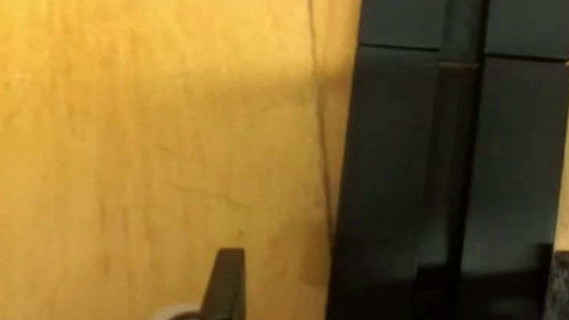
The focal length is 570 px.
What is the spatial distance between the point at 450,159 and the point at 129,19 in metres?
0.118

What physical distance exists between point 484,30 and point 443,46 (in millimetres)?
13

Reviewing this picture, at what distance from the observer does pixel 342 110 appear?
0.188 metres

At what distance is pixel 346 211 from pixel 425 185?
0.027m

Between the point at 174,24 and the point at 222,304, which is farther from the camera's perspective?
the point at 174,24

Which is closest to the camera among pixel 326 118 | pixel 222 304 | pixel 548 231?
pixel 222 304

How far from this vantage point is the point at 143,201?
0.194 metres

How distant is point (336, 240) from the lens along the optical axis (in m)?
0.178

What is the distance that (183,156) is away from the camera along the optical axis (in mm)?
193

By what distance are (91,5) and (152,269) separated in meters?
0.094

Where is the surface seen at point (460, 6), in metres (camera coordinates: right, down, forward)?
(0.056, -0.049, 0.184)

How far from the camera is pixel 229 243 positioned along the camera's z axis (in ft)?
0.621

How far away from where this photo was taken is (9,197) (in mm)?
199

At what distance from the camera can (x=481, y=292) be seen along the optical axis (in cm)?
16.8

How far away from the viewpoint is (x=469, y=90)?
181mm

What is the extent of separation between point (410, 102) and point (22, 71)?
0.134 m

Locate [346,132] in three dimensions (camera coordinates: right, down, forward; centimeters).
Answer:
(2.0, -0.9, 18.1)

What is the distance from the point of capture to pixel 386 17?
183 millimetres

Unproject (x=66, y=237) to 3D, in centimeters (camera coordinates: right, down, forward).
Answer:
(-7.5, 2.7, 19.6)

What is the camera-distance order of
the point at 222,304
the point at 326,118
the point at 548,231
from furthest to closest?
1. the point at 326,118
2. the point at 548,231
3. the point at 222,304

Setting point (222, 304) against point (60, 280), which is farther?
point (60, 280)
